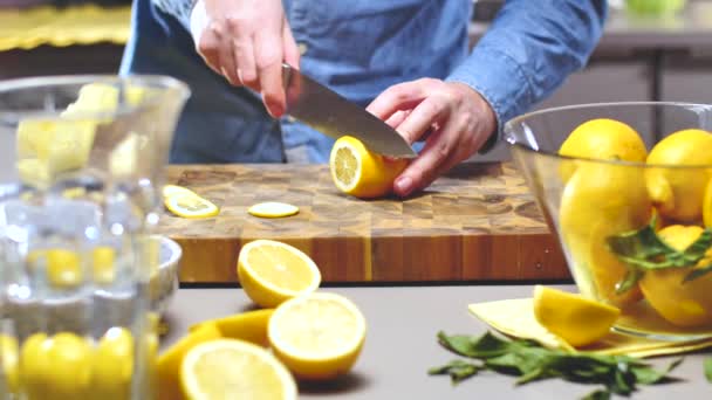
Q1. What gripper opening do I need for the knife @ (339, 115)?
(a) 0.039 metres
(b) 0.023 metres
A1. a

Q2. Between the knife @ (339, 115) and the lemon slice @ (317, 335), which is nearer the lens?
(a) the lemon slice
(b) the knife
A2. a

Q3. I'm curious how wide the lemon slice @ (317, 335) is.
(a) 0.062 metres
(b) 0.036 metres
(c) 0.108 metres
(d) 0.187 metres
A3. a

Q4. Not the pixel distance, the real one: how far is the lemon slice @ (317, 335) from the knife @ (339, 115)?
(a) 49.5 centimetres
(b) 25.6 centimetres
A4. a

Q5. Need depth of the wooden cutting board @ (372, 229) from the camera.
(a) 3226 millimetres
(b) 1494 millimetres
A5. b

